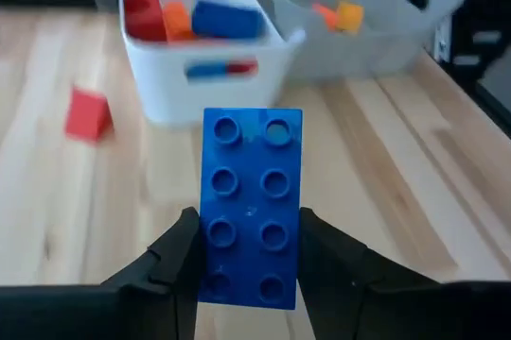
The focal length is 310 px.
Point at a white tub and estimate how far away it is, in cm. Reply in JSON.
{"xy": [214, 76], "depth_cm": 23.6}
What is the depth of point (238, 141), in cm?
9.6
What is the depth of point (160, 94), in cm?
23.9
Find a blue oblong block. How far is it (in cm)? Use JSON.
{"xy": [249, 208], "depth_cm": 9.4}
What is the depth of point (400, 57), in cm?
33.4
